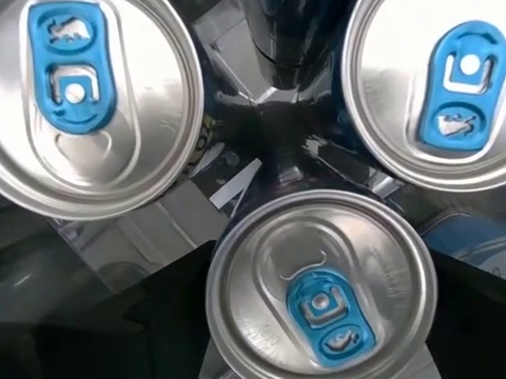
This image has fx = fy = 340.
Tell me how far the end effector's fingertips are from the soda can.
I'd put it at 0.034 m.
